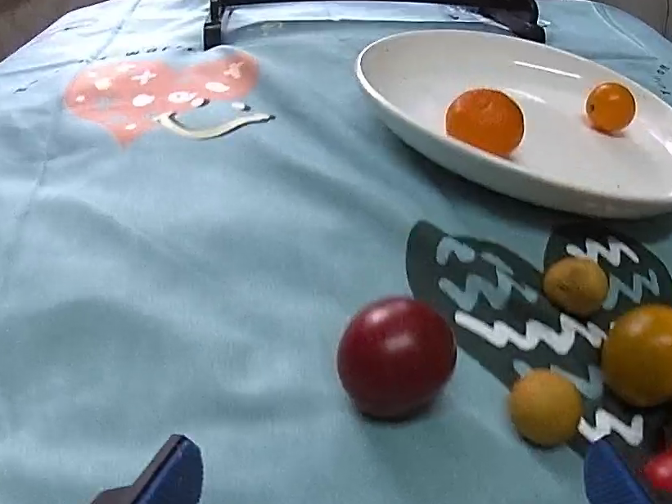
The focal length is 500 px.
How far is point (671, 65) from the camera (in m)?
0.501
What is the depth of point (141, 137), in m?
0.279
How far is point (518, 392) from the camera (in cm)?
16.9
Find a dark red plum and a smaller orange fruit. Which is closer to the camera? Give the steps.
Dark red plum: at (395, 356), depth: about 15.6 cm
Smaller orange fruit: at (611, 105), depth: about 33.2 cm
Comparison: 15.6 < 33.2
Closer to the camera: dark red plum
